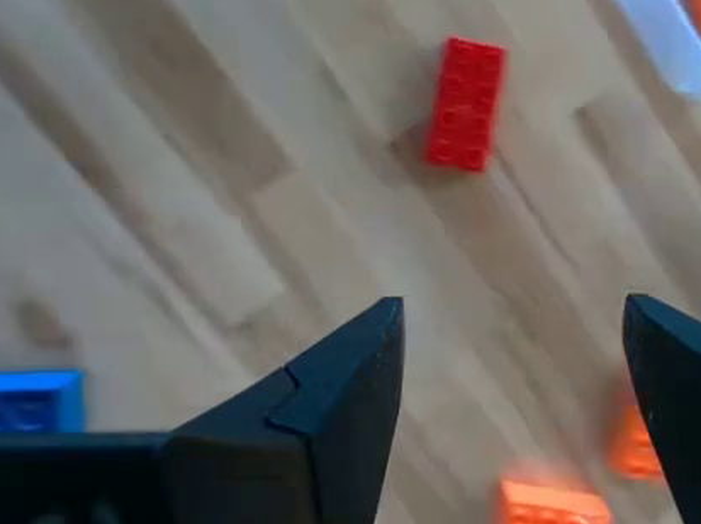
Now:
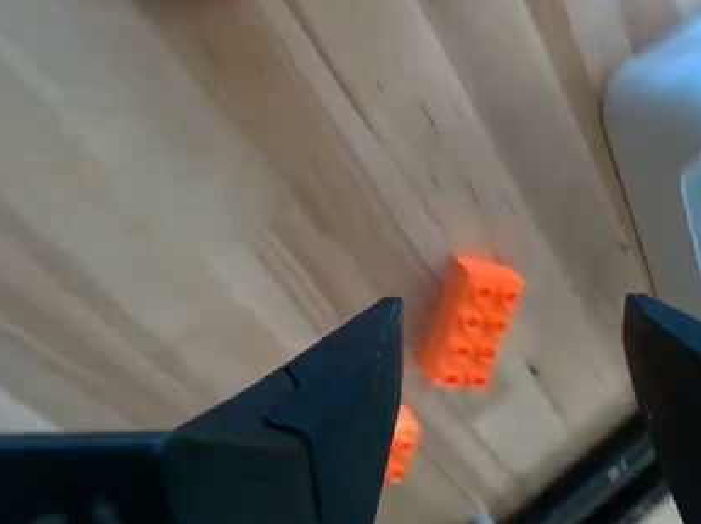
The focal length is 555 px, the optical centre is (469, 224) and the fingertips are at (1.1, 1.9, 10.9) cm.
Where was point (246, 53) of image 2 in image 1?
[483, 214]
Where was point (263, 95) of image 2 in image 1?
[493, 241]
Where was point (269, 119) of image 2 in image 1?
[495, 257]
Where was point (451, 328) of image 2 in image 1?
[634, 422]
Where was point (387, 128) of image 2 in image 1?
[579, 257]
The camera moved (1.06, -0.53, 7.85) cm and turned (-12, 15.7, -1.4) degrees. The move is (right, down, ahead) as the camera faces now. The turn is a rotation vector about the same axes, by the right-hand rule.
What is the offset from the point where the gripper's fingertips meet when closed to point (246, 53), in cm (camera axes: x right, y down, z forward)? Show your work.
Same point in image 1: (483, 214)
Lens distortion: small
Without the rotation = (483, 214) rotated by (12, -15.7, 1.4) degrees = (327, 91)
Parallax in x = 327 - 246 = 81 px
Pixels from centre = 327 - 469 = -142 px
Depth = (focal length × move right - pixels from centre × move ahead) / parallax = (555 × 1.06 - (-142) × 7.85) / 81 = (588.3 - (-1114.7)) / 81 = 1703 / 81 = 21.0 cm
Right of the camera = (x - centre x) × depth / focal length = (246 - 469) × 21.0 / 555 = -8.4 cm
Down from the camera = (y - centre y) × depth / focal length = (53 - 224) × 21.0 / 555 = -6.5 cm
From the fingertips = (right, down, depth) - fingertips = (-8.4, -6.5, 21.0) - (1.1, 1.9, 10.9) = (-9.5, -8.4, 10.1) cm
Between the fingers? no
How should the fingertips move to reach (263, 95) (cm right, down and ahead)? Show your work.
Same point in image 1: (493, 241)
Lens distortion: small
Without the rotation = (493, 241) rotated by (12, -15.7, 1.4) degrees = (338, 121)
Parallax in x = 338 - 263 = 75 px
Pixels from centre = 338 - 469 = -131 px
Depth = (focal length × move right - pixels from centre × move ahead) / parallax = (555 × 1.06 - (-131) × 7.85) / 75 = (588.3 - (-1028.35)) / 75 = 1616.65 / 75 = 21.6 cm
Right of the camera = (x - centre x) × depth / focal length = (263 - 469) × 21.6 / 555 = -8.0 cm
Down from the camera = (y - centre y) × depth / focal length = (95 - 224) × 21.6 / 555 = -5.0 cm
From the fingertips = (right, down, depth) - fingertips = (-8.0, -5.0, 21.6) - (1.1, 1.9, 10.9) = (-9.1, -6.9, 10.7) cm
Between the fingers? no
